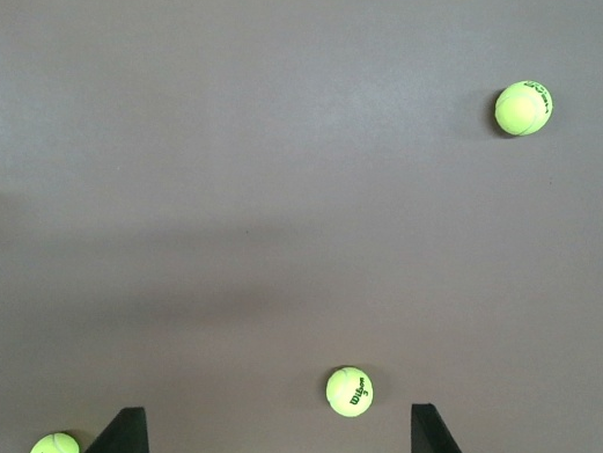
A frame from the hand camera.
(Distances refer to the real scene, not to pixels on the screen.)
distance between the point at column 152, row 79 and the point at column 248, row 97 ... 5.1 inches
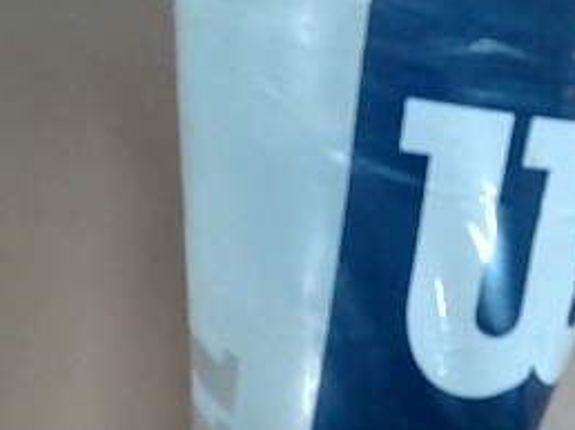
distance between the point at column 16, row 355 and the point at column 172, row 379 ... 1.9 inches
